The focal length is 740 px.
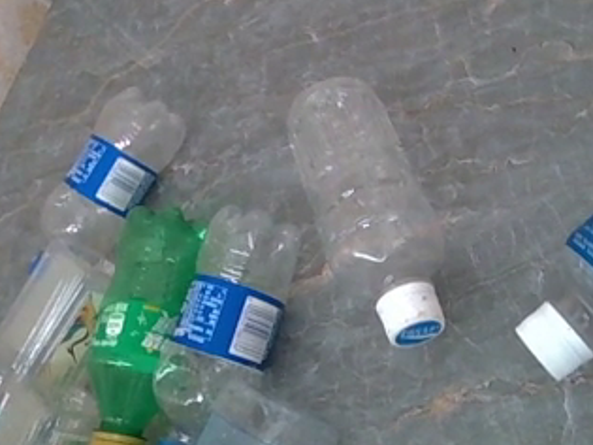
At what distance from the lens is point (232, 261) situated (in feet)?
1.375

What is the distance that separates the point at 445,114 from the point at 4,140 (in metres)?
0.459

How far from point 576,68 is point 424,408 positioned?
0.693ft

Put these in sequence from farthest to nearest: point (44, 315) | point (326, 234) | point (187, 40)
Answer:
1. point (187, 40)
2. point (44, 315)
3. point (326, 234)

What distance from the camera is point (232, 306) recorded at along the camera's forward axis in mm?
410

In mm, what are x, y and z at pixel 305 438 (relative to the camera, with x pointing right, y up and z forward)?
(5, -107, 366)

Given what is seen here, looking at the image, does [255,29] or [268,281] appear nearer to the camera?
[268,281]

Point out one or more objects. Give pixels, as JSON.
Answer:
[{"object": "clear white-capped bottle", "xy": [362, 178]}]

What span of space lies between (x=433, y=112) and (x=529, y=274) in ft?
0.421

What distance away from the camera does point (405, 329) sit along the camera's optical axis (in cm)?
36.0

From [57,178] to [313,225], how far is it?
27.8cm

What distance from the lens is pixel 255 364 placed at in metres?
0.416

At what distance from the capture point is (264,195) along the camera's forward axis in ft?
1.658

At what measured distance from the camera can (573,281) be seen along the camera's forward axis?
318 millimetres

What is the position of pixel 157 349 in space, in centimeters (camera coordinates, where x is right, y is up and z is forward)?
(-8.1, -7.4, 43.3)

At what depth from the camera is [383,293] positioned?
0.373 m

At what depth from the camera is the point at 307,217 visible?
47.6 cm

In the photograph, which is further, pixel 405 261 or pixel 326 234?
pixel 326 234
